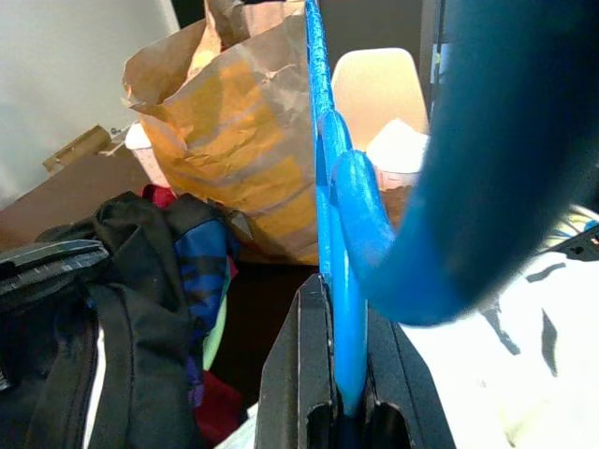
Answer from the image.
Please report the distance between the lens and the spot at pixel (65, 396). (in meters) Estimated at 0.223 meters.
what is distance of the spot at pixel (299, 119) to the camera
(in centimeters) It's 37.1 centimeters away.
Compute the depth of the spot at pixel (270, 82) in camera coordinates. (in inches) Its depth is about 13.3 inches.
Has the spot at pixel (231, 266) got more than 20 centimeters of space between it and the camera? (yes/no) Yes
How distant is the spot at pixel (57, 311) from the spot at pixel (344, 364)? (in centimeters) Somewhere around 25.3 centimeters.
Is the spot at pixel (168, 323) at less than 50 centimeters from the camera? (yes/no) Yes
